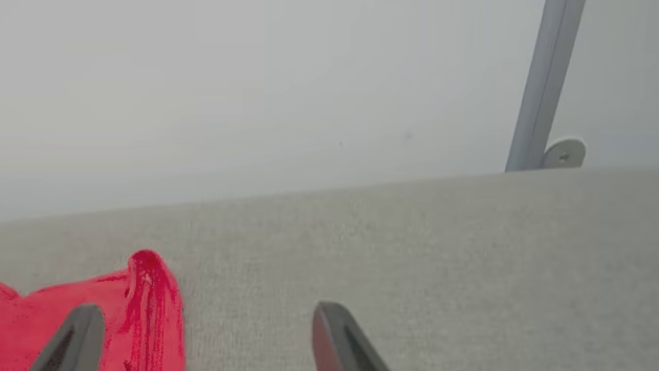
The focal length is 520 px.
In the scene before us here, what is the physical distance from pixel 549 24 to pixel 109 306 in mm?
503

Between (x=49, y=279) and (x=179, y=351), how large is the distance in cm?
11.7

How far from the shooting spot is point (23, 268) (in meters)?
0.31

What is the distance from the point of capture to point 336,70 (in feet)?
1.71

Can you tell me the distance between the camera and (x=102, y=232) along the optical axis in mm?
352

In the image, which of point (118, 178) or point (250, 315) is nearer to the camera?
point (250, 315)

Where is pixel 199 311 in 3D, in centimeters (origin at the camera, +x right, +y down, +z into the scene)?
(-7.2, 7.1, 28.3)

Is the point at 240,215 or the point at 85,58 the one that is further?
the point at 85,58

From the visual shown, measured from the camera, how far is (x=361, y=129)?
0.56 m

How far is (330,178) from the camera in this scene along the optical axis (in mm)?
585

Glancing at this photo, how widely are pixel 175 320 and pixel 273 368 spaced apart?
0.06m

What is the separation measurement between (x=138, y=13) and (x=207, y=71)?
0.08 meters

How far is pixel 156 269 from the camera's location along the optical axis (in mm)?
290

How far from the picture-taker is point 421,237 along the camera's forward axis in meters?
0.35

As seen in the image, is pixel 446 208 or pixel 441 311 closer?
pixel 441 311

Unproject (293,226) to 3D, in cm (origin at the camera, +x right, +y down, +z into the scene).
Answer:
(-2.4, 2.8, 35.5)

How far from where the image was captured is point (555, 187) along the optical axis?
40.4cm

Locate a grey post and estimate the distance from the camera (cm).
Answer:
[557, 11], 57.8 cm
